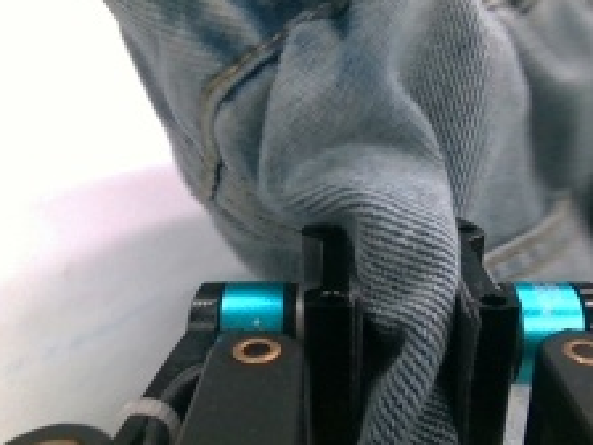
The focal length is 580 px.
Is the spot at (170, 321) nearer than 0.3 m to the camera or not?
Yes.
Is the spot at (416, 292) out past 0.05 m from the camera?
Yes.
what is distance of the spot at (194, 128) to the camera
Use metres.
0.10 m.
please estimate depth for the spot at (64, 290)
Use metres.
0.15 m.
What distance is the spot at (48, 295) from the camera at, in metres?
0.15 m.
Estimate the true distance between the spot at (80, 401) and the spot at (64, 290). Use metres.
0.03 m.
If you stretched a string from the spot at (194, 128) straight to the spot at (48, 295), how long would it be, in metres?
0.07 m.
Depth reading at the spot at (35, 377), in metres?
0.13 m.
